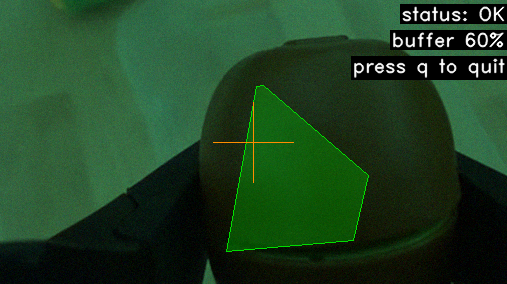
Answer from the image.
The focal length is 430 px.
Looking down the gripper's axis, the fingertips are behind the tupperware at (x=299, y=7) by 199 millimetres.
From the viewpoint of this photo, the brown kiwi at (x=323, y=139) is 68 millimetres away.
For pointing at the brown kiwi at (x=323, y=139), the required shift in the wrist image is up.
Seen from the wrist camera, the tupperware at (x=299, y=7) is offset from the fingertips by 4 millimetres to the left.
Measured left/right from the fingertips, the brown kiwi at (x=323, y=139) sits 5 millimetres to the left.
